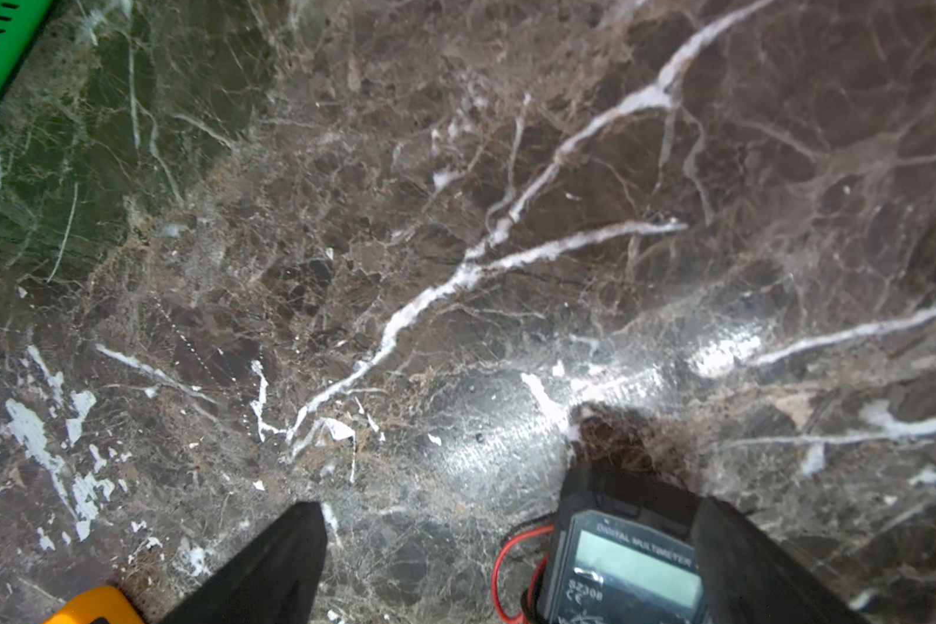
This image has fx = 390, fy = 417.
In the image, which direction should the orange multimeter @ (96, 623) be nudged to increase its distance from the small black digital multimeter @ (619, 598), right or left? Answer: left
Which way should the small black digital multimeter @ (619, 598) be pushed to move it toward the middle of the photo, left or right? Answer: left
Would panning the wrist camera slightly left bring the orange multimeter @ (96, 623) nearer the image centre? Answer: yes
